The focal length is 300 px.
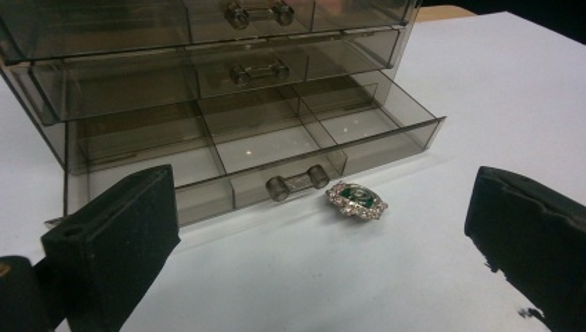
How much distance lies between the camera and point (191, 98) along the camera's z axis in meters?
0.177

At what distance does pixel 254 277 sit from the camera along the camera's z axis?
0.149m

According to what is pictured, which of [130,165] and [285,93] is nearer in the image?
[130,165]

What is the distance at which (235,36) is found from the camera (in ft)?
0.537

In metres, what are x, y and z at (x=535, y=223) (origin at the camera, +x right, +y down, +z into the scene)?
(0.054, 0.013, 0.066)

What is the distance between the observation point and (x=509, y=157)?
232 mm

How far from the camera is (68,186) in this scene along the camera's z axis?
0.463 ft

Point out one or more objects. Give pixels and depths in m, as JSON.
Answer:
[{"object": "open bottom drawer", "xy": [277, 148], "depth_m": 0.213}, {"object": "small oval brooch", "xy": [357, 201], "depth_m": 0.174}]

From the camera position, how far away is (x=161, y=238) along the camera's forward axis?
0.078 metres

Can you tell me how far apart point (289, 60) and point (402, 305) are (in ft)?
0.496

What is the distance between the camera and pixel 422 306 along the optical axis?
146mm

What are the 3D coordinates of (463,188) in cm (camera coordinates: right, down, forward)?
(11.7, 1.5, 20.4)

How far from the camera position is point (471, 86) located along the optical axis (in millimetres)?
306

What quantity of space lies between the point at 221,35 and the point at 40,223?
0.139 metres

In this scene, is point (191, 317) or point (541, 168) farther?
point (541, 168)

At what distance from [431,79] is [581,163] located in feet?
0.464

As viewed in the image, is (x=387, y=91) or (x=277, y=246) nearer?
(x=277, y=246)

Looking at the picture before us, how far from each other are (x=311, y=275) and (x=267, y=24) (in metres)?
0.136
